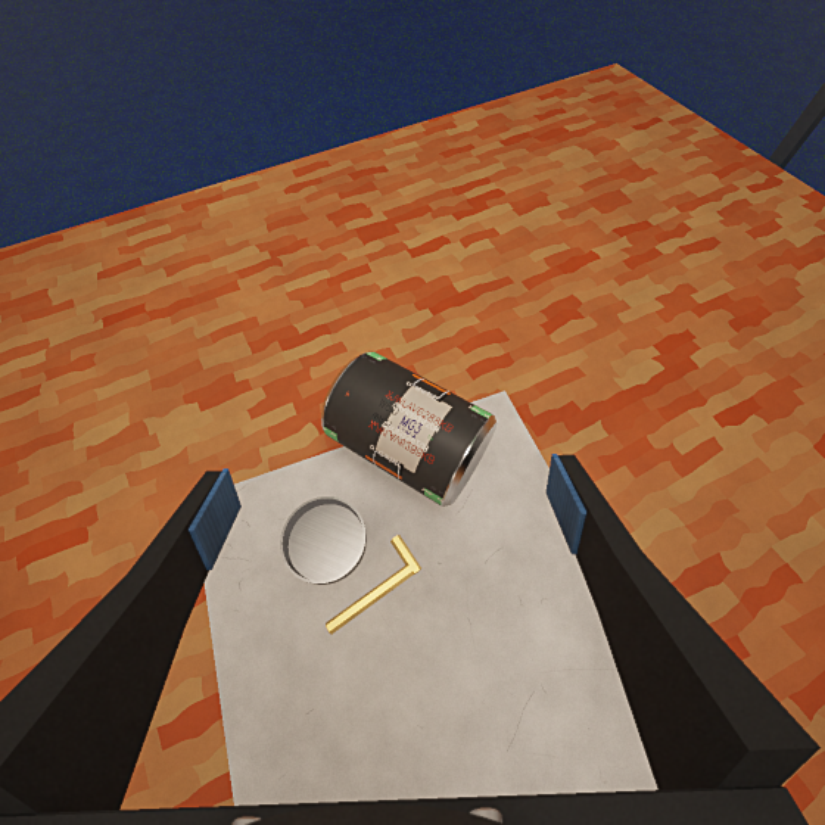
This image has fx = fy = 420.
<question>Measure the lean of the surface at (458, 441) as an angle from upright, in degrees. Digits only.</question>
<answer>80</answer>
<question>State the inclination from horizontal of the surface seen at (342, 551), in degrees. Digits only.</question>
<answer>0</answer>
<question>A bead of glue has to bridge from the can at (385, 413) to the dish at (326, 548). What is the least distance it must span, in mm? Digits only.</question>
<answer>33</answer>
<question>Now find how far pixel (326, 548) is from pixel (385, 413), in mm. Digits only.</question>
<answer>111</answer>
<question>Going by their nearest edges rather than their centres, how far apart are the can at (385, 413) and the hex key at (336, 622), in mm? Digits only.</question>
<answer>35</answer>
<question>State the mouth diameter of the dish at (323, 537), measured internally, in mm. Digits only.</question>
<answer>57</answer>
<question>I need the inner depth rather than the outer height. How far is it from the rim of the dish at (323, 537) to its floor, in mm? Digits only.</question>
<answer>13</answer>
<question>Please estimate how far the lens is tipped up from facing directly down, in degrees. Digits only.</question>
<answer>28</answer>
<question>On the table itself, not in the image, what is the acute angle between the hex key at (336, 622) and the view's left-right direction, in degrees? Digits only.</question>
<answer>34</answer>
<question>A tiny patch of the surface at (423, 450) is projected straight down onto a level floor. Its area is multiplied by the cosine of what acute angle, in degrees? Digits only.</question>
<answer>35</answer>
